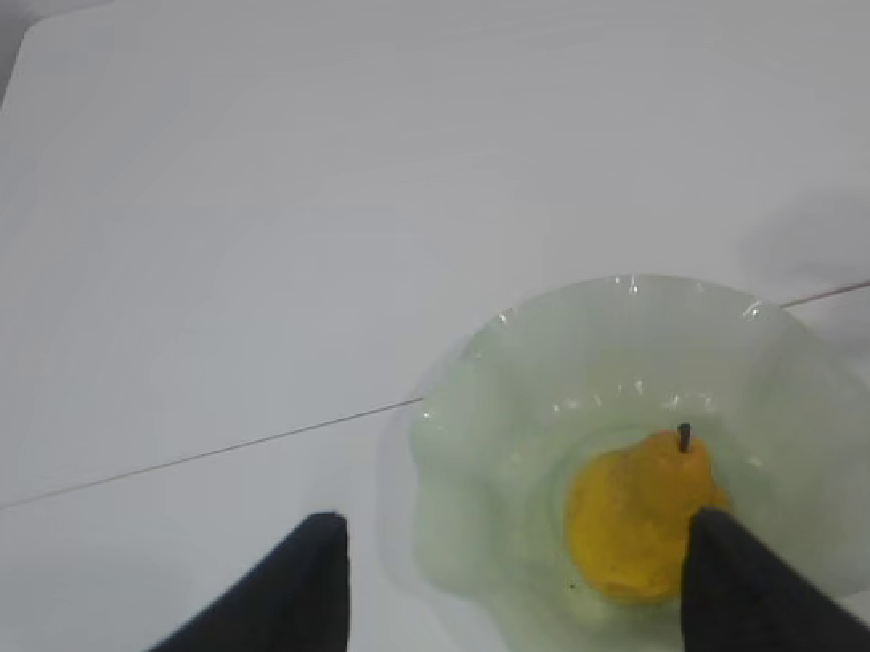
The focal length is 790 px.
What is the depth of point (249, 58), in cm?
74.4
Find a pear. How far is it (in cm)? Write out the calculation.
Position in the image: (636, 514)
Edges: (571, 552), (723, 492)
Size in pixels = √((723 − 571)² + (552 − 492)²) = 163 px
True size ≈ 7.1 cm
Depth = focal length × true size ÷ size in pixels = 790 × 7.1 ÷ 163 = 34.4 cm
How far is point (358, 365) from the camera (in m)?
0.490
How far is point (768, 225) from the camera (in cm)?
51.6
